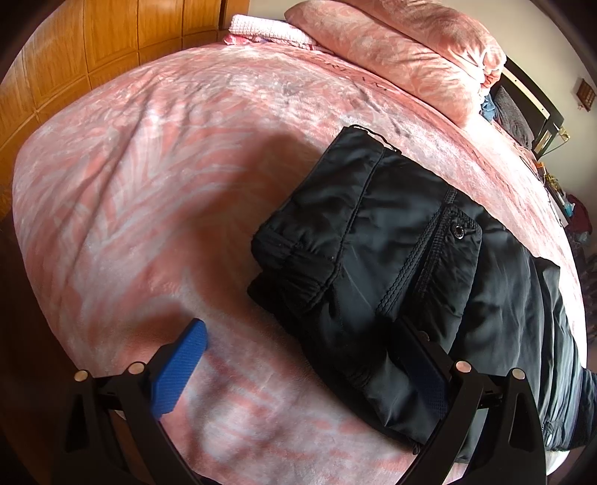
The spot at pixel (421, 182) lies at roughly 14cm from the camera.
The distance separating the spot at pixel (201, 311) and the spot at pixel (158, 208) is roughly 8cm.
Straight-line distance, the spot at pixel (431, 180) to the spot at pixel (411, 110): 32cm.
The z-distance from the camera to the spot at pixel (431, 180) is 14cm.
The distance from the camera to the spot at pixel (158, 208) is 14cm.
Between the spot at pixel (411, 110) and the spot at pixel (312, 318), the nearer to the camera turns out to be the spot at pixel (312, 318).
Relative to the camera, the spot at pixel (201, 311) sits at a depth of 11cm.
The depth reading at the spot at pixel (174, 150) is 16cm.
